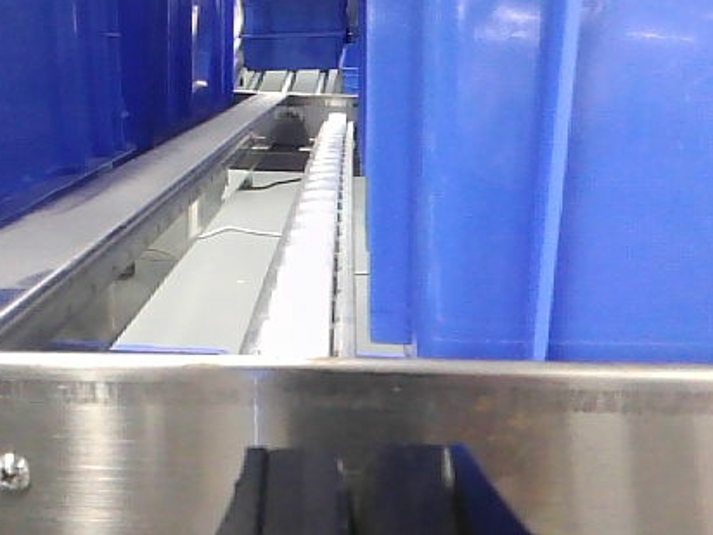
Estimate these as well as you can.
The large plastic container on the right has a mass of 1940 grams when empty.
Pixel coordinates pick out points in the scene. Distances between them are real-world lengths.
- Tell me the distance between the point at column 23, row 534 and the point at column 686, row 497. Roughly is fine.
- 6 in
- What's the distance to the point at column 635, row 116 from the camera position? Roughly is fine.
- 8 in
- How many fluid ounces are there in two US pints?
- There are 32 US fluid ounces in two US pints.
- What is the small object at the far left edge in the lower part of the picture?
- It is the head of a metal screw.
- What's the distance to the screw at column 9, row 471 from the camera position? Roughly is fine.
- 8 in
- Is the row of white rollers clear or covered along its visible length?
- Clear
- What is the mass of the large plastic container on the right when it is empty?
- Its mass when empty is 1940 grams.
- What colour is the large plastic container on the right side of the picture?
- Blue
